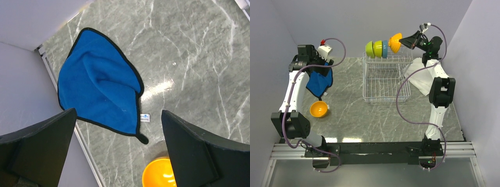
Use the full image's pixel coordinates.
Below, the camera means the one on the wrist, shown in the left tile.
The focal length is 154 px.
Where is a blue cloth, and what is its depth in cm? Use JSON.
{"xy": [101, 90], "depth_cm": 38.8}
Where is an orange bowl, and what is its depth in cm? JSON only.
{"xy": [158, 173], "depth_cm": 36.6}
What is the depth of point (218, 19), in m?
0.338
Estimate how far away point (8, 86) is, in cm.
38.6
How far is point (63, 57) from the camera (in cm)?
47.2
